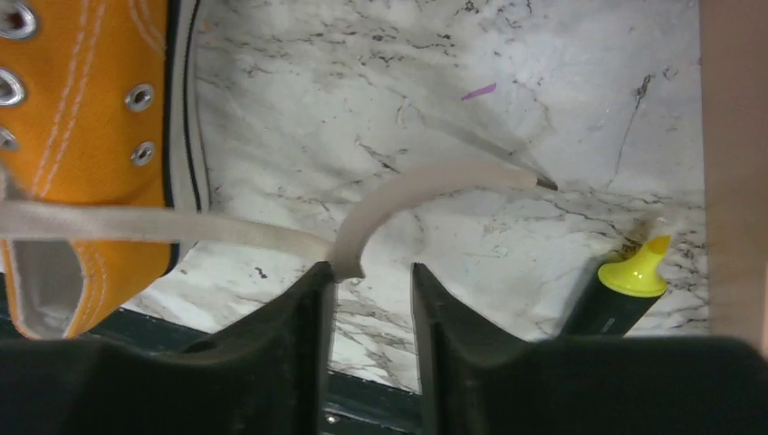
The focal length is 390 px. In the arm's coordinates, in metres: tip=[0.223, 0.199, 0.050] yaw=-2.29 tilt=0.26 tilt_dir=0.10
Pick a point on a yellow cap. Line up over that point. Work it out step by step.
Yellow cap: at (630, 276)
Going straight down, the gripper lands at: (388, 217)
Error right in the image ≈ 0.101 m
Error up in the image ≈ -0.009 m
Image right, in the arm's axes = (cos(yaw), sin(yaw)) = (cos(-2.29), sin(-2.29)) = (-0.659, -0.752)
Image up, in the arm's axes = (-sin(yaw), cos(yaw)) = (0.752, -0.659)
Move = error right × image right + error up × image up = 0.101 × (-0.659, -0.752) + (-0.009) × (0.752, -0.659) = (-0.073, -0.070) m
Target = tip + move = (0.223, 0.199) + (-0.073, -0.070) = (0.150, 0.129) m
Length of the move = √((-0.073)² + (-0.070)²) = 0.101 m
Lined up before the move (within 0.02 m)? 0.101 ≥ 0.02, so no
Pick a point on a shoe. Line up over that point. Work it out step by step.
Shoe: at (102, 149)
Going straight down, the gripper lands at: (388, 217)
Error right in the image ≈ -0.071 m
Error up in the image ≈ 0.056 m
Image right, in the arm's axes = (cos(yaw), sin(yaw)) = (cos(-2.29), sin(-2.29)) = (-0.659, -0.752)
Image up, in the arm's axes = (-sin(yaw), cos(yaw)) = (0.752, -0.659)
Move = error right × image right + error up × image up = -0.071 × (-0.659, -0.752) + 0.056 × (0.752, -0.659) = (0.089, 0.016) m
Target = tip + move = (0.223, 0.199) + (0.089, 0.016) = (0.312, 0.215) m
Length of the move = √(0.089² + 0.016²) = 0.090 m
Lined up before the move (within 0.02 m)? 0.090 ≥ 0.02, so no
